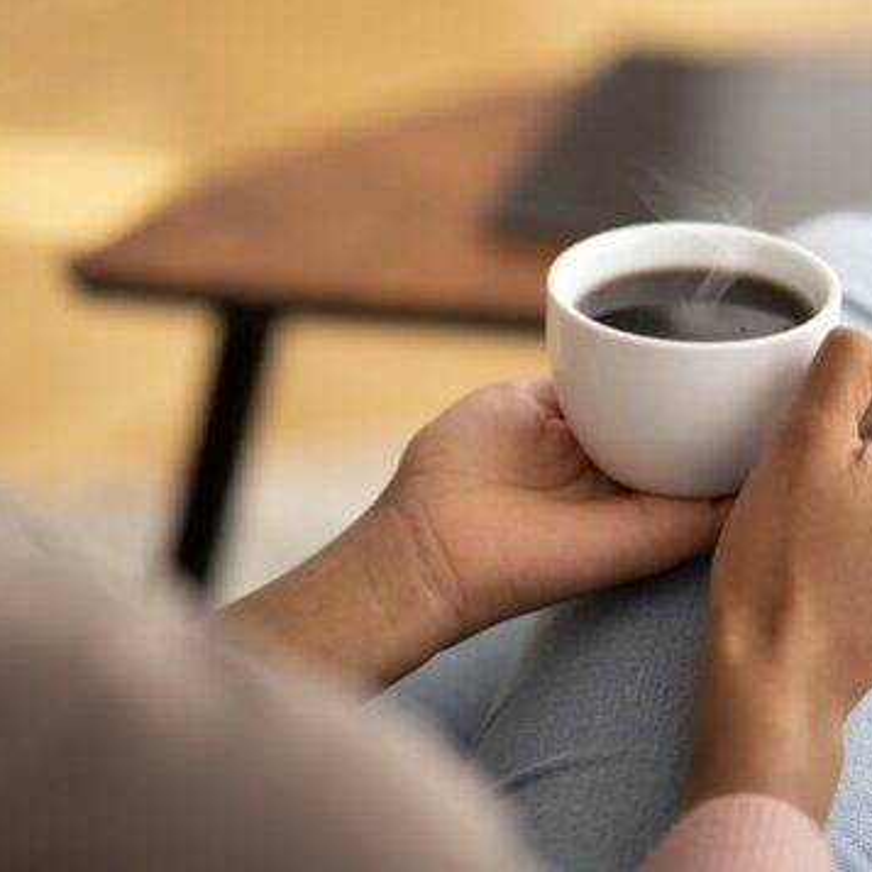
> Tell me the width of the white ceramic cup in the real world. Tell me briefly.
Approximately 84 mm.
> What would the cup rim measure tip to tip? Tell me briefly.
84 mm end to end.
